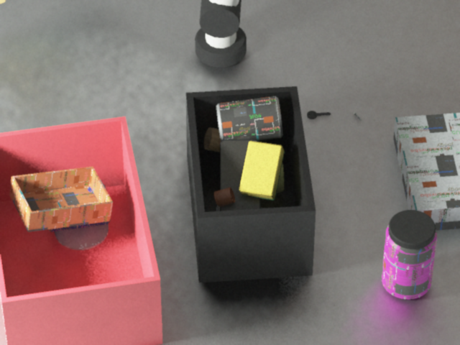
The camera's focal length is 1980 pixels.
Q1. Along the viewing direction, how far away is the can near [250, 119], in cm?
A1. 348

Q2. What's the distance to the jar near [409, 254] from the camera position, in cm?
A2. 334

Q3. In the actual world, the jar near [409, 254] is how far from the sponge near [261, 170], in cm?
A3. 30

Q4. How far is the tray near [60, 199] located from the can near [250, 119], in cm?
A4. 36

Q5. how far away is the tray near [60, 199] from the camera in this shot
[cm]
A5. 347

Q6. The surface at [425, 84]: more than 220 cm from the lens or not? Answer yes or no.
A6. yes

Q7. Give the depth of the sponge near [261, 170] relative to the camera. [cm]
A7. 343

